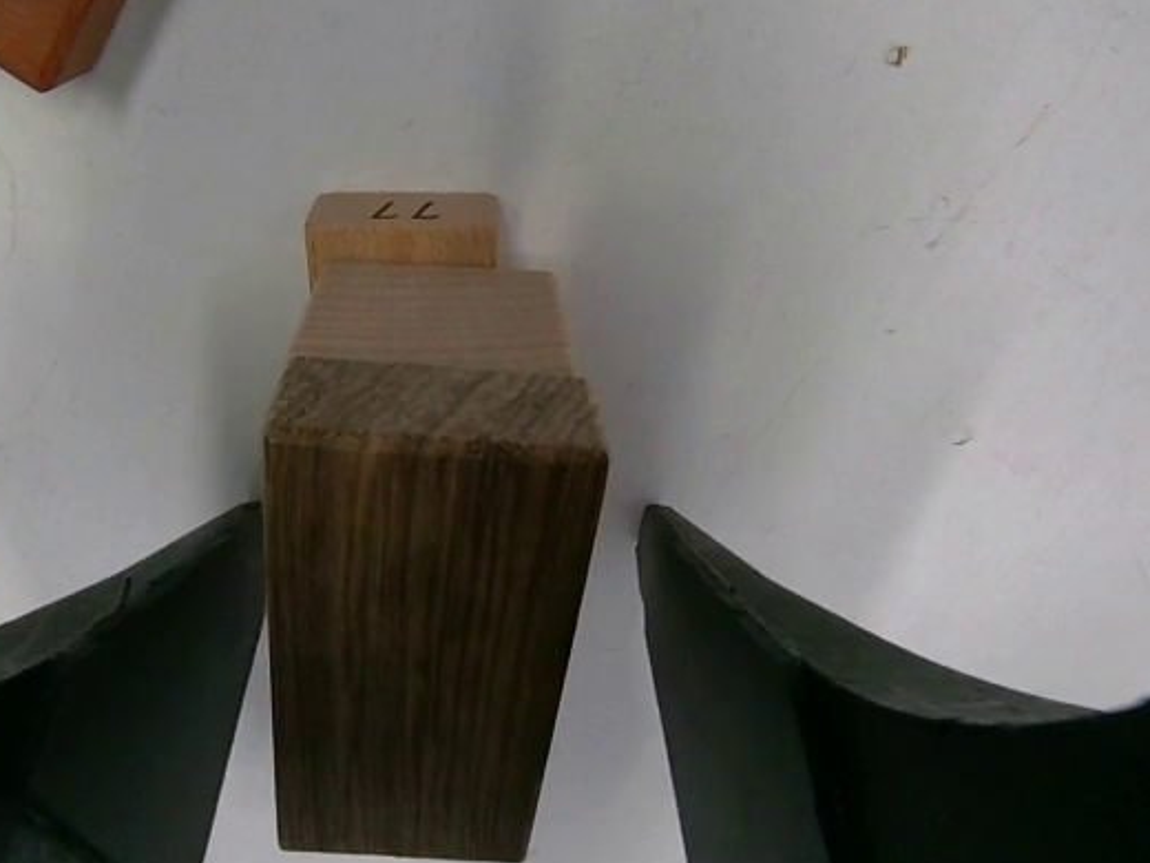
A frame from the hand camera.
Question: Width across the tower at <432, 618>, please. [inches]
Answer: Somewhere near 1.2 inches.

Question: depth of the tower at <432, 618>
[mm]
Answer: I'd say 84 millimetres.

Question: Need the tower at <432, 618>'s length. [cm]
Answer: Best guess, 8.3 centimetres.

